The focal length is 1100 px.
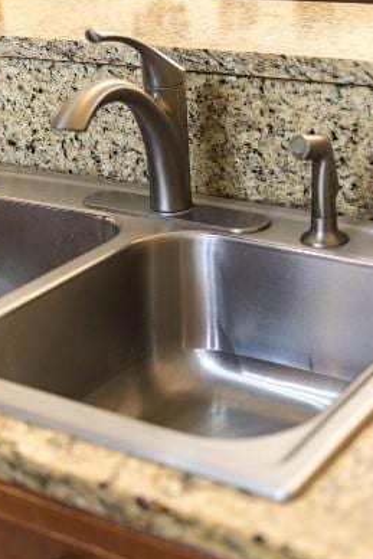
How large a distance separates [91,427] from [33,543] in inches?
4.8

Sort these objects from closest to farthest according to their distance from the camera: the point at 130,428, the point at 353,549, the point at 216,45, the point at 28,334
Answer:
the point at 353,549
the point at 130,428
the point at 28,334
the point at 216,45

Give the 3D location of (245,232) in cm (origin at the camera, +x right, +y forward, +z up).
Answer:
(7, 132, 6)

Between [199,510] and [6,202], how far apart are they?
79 centimetres

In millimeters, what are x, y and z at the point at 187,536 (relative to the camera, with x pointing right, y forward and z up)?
(1, 809, -187)

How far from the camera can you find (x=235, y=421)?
126cm

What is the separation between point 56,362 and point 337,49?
0.51 metres

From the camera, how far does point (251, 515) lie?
795 mm

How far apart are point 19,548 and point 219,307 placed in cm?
48

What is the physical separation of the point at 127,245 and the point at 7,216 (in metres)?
0.27

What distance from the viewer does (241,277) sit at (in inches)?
52.0

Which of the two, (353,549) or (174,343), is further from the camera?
(174,343)

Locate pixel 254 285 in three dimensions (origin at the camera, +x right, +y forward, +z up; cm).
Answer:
(8, 132, -1)

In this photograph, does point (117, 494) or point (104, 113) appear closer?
point (117, 494)

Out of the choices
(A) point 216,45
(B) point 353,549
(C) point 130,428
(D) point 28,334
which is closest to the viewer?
(B) point 353,549

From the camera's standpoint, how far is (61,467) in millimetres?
862

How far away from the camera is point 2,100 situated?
1.60 meters

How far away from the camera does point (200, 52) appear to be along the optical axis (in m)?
1.38

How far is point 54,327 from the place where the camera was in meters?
1.22

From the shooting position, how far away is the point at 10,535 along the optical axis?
95 cm

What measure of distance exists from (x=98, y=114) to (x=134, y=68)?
0.10 m

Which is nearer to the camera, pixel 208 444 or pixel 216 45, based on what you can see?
pixel 208 444

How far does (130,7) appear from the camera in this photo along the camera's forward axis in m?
1.73
